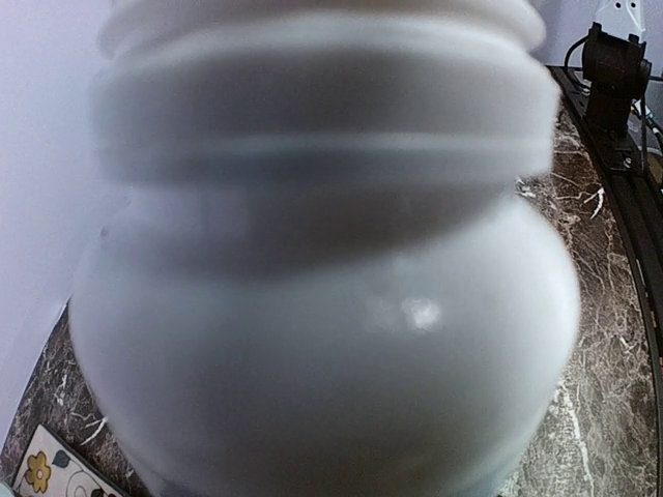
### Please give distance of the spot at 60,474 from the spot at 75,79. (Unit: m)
About 0.576 meters apart.

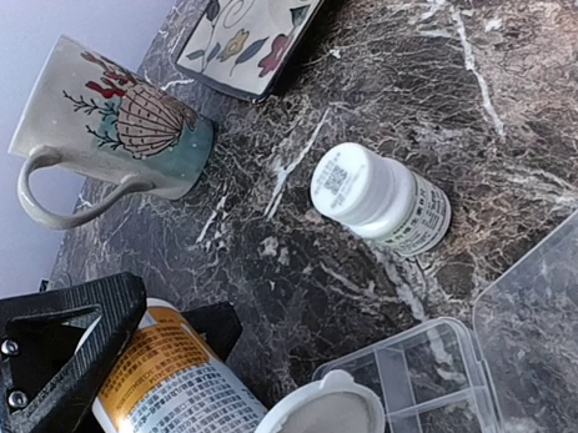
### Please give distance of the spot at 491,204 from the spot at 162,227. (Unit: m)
About 0.266 meters apart.

